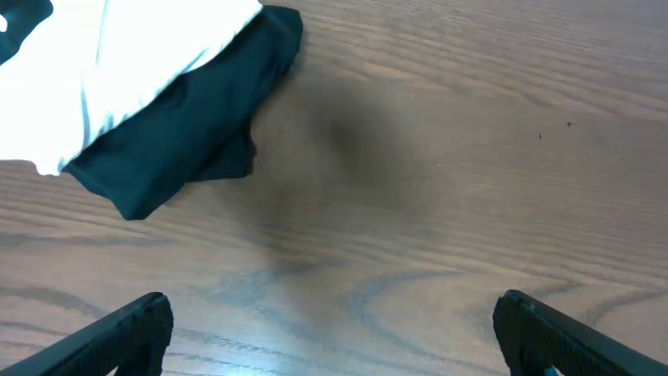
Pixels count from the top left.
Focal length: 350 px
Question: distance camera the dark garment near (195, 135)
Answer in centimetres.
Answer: 24.0 cm.

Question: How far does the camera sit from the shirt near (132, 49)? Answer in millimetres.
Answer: Approximately 198 mm.

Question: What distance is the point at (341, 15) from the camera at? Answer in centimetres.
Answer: The point at (341, 15) sits about 36.9 cm away.

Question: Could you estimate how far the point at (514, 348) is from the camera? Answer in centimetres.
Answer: The camera is 8.7 cm from the point at (514, 348).

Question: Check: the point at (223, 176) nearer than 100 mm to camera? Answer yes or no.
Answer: no

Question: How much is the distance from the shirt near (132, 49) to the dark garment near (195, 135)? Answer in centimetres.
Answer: It's about 6.4 cm.

